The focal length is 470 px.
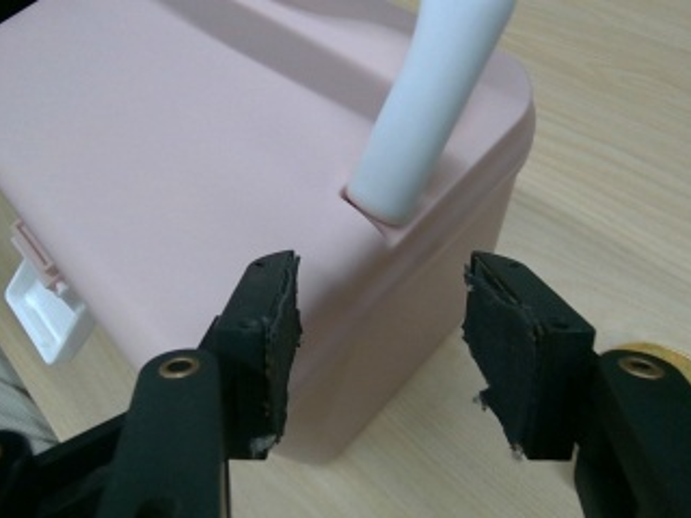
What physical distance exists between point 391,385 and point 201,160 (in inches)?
5.46

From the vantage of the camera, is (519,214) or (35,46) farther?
(519,214)

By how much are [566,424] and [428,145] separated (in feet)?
0.268

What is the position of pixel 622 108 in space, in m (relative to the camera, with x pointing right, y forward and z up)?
(0.193, 0.325, 0.105)

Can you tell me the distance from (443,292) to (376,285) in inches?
2.46

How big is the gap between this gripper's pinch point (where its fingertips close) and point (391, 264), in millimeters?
32

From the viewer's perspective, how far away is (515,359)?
78 millimetres

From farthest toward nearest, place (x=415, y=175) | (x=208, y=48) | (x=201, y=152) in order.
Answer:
(x=208, y=48)
(x=201, y=152)
(x=415, y=175)

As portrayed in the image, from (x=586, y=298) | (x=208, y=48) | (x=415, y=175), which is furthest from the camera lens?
(x=586, y=298)

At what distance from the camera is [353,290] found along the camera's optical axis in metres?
0.135

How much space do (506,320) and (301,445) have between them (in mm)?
134

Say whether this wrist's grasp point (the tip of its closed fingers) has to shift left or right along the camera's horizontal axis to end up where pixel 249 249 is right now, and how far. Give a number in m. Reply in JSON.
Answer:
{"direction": "left", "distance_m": 0.035}

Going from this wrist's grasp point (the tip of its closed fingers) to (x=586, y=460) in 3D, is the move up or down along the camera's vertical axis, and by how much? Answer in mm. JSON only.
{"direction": "down", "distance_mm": 24}

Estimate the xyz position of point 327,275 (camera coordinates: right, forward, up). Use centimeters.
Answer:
(-0.5, 12.7, -0.4)

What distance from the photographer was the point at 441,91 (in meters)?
0.123

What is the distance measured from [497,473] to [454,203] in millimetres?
147

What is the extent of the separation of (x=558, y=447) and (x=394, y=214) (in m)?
0.081

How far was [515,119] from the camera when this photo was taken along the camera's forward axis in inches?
6.31

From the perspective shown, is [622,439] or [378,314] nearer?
[622,439]

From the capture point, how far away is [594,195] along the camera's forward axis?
29.4 cm

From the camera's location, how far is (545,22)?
14.97 inches

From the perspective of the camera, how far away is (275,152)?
15.7 centimetres

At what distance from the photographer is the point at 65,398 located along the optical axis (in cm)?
27.8

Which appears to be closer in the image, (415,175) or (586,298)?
(415,175)

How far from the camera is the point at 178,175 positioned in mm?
156

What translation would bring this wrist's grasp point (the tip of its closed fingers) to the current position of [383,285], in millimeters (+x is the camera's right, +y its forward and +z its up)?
(3, 32, -2)

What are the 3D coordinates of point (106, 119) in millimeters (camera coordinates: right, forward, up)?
(-88, 171, 51)
